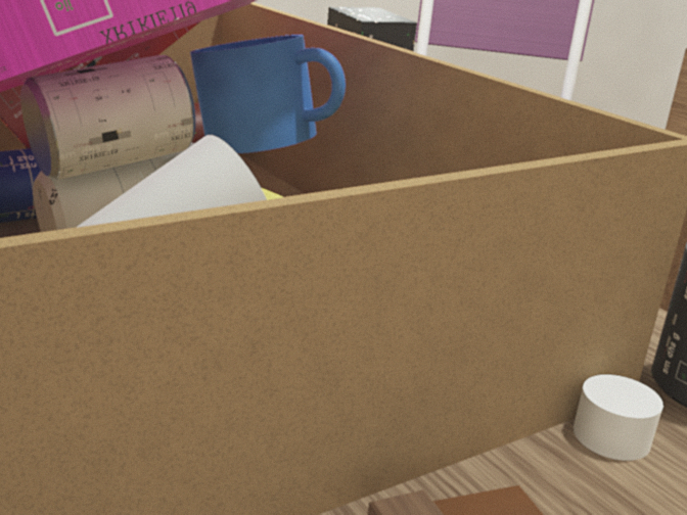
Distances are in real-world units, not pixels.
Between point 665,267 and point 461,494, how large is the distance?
0.187 m

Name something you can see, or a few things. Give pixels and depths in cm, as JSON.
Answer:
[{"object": "cylinder", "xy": [617, 417], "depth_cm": 47.0}, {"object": "can", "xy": [107, 115], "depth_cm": 56.8}, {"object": "mug", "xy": [262, 91], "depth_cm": 60.7}]

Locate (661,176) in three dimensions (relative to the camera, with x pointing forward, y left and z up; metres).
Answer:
(0.465, -0.175, 0.045)

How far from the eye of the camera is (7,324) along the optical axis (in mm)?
280

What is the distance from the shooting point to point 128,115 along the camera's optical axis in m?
0.576

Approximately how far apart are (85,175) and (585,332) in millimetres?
370

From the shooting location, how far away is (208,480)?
362 mm

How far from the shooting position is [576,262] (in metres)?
0.451

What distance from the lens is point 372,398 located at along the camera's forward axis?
0.402 meters

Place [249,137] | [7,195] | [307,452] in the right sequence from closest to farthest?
[307,452]
[249,137]
[7,195]

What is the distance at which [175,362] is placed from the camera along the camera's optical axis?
327mm

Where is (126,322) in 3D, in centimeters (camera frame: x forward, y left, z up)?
(30.7, 8.2, -2.4)

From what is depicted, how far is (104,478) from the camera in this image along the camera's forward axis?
12.99 inches

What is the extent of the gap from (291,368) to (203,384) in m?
0.043

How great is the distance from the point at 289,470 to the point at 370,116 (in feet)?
1.313

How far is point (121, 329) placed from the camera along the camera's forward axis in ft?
1.008

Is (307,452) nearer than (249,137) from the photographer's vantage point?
Yes
